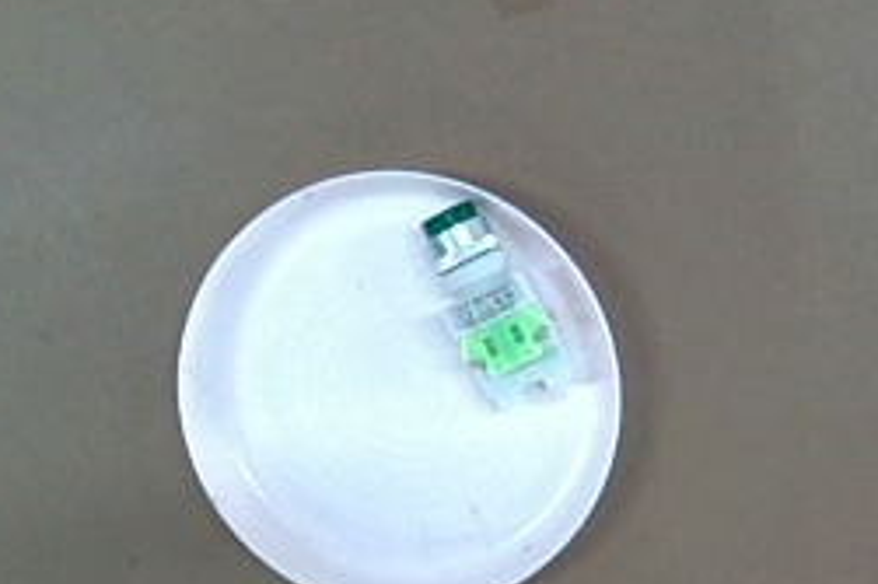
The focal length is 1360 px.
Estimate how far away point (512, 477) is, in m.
0.58
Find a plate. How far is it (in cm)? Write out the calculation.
Position in the image: (358, 463)
Opposite edges: (180, 393), (620, 393)
Size in pixels = 620 - 180 = 440 px
Actual size ≈ 18.5 cm
Depth = focal length · actual size / size in pixels = 1360 · 18.5 / 440 = 57.2 cm
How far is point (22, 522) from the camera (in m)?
0.60
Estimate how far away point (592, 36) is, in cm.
54.5
